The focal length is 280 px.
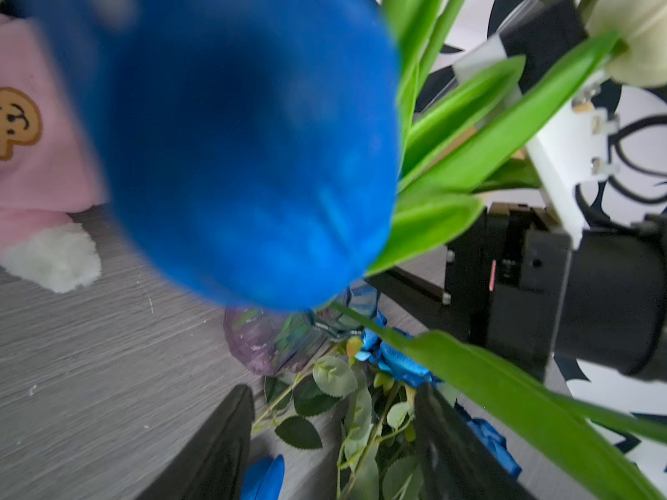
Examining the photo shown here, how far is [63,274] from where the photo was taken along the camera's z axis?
0.19 meters

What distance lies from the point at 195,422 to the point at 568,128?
297 millimetres

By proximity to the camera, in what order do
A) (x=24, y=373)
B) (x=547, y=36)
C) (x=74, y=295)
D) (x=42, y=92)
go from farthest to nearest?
(x=74, y=295) > (x=24, y=373) > (x=42, y=92) > (x=547, y=36)

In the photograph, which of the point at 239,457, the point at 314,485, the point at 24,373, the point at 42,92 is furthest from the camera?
the point at 314,485

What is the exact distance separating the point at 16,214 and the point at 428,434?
26.5 centimetres

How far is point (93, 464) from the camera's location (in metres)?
0.20

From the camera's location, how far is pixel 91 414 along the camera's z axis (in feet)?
0.66

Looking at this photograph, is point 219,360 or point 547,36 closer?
point 547,36

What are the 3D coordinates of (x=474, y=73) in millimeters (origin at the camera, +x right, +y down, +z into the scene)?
(59, -69, 117)

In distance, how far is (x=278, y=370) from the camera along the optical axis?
0.858 ft

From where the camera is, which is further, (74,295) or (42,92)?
(74,295)

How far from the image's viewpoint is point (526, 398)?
0.321 feet

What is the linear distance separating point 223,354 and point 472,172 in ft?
0.79

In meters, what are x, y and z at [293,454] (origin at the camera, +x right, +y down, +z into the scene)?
(-0.036, 0.173, 0.260)

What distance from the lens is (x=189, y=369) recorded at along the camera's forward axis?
240 mm

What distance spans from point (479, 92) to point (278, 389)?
0.26m

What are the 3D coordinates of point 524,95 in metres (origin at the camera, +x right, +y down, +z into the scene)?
(0.072, -0.055, 0.105)

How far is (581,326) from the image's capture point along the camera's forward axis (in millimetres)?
109

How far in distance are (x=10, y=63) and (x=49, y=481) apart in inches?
9.66

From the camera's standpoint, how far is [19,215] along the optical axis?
7.13 inches

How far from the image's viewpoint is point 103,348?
216 mm

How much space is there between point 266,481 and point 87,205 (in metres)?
0.24

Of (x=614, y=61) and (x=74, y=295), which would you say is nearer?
(x=614, y=61)
